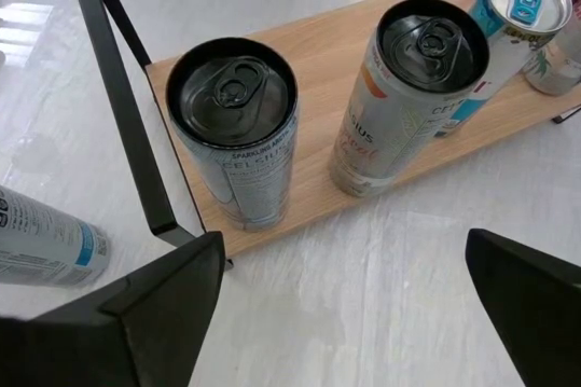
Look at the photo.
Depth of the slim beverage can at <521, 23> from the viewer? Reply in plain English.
The camera is 20.2 centimetres from the slim beverage can at <521, 23>.

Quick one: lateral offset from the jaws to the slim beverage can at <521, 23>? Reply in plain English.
11.0 centimetres right, approximately.

